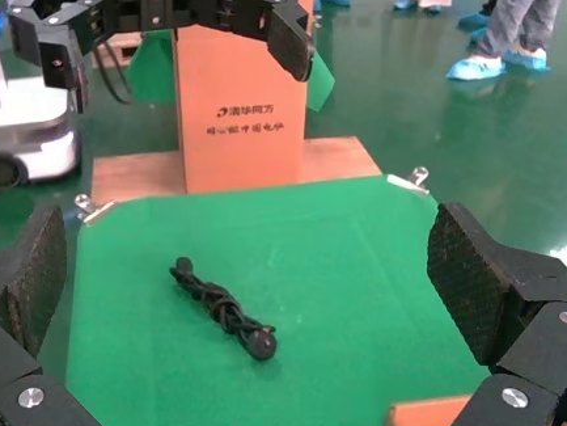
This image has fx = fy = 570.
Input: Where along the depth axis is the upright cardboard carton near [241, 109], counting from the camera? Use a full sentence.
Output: The upright cardboard carton near [241, 109] lies at roughly 1.79 m from the camera.
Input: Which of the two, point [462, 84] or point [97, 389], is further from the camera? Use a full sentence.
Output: Between point [462, 84] and point [97, 389], the object deeper in the scene is point [462, 84].
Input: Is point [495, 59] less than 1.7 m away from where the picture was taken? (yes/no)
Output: No.
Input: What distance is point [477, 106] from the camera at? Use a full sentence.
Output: The estimated depth of point [477, 106] from the camera is 2.90 m.
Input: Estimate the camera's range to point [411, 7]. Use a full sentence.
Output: The photo places point [411, 7] at a depth of 4.24 m.
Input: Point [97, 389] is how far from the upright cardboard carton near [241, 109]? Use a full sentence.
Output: In the real scene, the upright cardboard carton near [241, 109] and point [97, 389] are separated by 1.26 m, point to point.
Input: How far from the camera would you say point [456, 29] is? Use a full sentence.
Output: In camera coordinates, point [456, 29] has a depth of 3.83 m.
